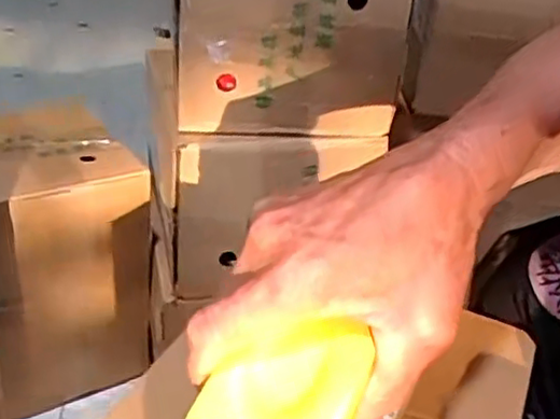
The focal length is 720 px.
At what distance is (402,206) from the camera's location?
0.895 ft

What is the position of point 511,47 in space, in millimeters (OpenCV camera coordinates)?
(265, -185, 829)

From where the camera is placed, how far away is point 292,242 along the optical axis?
10.51 inches

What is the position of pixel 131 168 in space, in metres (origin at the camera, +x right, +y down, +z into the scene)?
(-0.168, -0.046, 0.818)

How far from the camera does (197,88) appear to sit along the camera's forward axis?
713mm

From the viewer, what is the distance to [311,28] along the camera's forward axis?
27.71 inches

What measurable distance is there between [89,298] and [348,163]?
0.349 m

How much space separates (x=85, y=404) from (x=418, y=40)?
585 millimetres

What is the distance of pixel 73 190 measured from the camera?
30.22 inches

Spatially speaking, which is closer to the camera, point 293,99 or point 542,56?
point 542,56

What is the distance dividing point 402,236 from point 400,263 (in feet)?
0.034

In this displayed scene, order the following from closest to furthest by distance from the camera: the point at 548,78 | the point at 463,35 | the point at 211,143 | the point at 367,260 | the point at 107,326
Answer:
the point at 367,260 < the point at 548,78 < the point at 211,143 < the point at 463,35 < the point at 107,326

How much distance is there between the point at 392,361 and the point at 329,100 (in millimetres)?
503

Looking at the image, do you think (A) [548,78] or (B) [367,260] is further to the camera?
(A) [548,78]

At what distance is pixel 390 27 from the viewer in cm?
72.3

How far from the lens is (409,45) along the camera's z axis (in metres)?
0.744

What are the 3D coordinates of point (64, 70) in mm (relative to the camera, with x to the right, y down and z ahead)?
(-729, -468, 2446)

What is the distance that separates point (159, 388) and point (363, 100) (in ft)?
1.534

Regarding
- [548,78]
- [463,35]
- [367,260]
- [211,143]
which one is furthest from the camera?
[463,35]

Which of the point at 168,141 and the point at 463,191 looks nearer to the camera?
the point at 463,191

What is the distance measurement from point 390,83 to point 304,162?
0.395 feet

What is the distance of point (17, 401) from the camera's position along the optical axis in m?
0.855

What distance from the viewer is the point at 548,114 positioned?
1.099ft
